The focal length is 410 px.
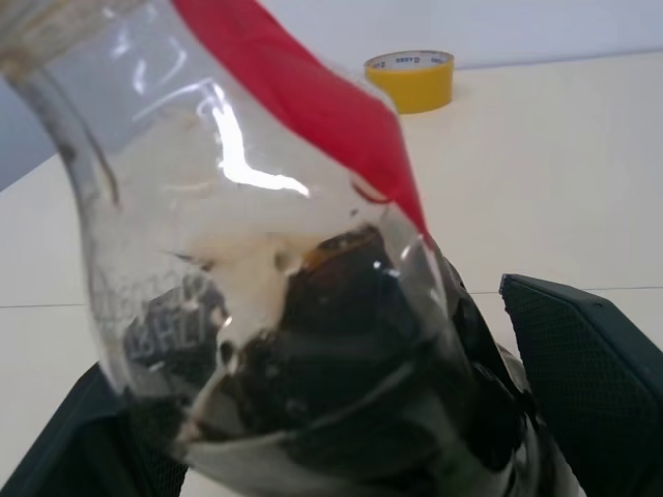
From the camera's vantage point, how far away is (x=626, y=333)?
6.6 cm

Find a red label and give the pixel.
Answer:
(311, 105)

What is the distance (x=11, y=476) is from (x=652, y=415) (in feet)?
0.295

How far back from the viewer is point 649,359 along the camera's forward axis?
2.39 inches

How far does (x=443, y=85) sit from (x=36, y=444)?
0.390m

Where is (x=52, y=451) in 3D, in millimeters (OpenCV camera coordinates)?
(-40, 29, 57)

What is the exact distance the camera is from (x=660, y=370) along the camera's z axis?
59mm

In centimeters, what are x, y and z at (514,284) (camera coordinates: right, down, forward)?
(4.2, 0.8, 9.3)

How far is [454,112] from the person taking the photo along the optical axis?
374mm

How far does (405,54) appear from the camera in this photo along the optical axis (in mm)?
402

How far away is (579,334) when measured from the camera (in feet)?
0.232

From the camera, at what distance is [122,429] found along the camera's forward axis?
0.209 feet

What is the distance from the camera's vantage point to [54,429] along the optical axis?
0.199ft
